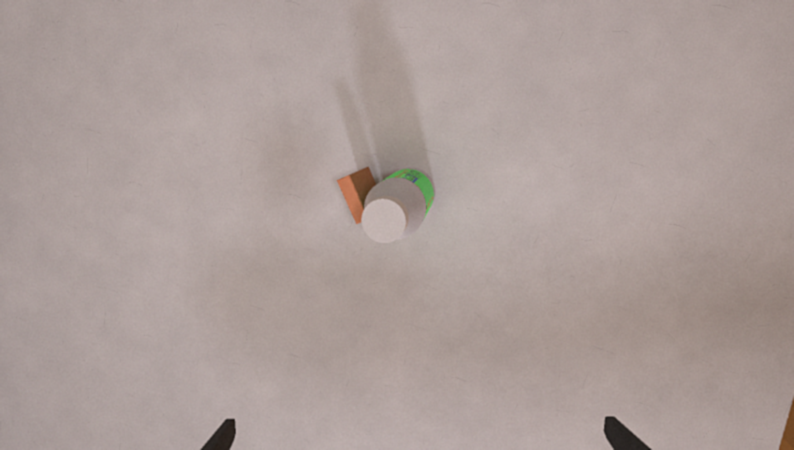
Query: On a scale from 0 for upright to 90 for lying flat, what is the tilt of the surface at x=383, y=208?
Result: approximately 90°
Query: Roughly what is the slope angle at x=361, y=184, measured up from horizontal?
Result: approximately 90°
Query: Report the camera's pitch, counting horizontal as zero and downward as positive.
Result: approximately 73°
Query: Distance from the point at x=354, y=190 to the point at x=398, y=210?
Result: approximately 7.4 cm
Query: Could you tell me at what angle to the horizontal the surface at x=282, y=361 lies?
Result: approximately 0°
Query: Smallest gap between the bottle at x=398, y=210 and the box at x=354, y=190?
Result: approximately 0.4 cm
